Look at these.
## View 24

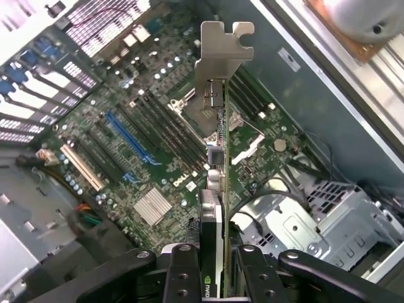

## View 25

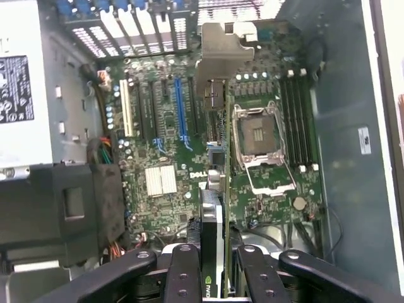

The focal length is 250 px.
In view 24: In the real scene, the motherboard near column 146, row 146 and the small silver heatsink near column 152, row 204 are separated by 9.0 centimeters, point to point.
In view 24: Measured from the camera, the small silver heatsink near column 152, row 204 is 37.6 centimeters away.
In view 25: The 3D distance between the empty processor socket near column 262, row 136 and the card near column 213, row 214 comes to 28.0 centimeters.
